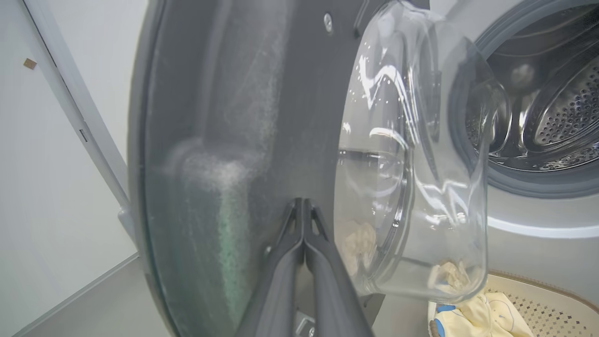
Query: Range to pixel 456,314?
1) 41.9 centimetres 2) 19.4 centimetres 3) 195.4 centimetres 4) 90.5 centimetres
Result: 1
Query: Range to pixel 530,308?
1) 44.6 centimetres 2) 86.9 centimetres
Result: 1
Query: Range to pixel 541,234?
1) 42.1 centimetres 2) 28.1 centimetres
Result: 1
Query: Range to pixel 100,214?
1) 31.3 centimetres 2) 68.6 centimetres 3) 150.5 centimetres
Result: 2
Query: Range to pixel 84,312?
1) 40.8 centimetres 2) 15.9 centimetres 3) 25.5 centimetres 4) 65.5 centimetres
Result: 4
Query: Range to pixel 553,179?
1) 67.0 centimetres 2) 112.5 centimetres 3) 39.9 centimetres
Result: 3
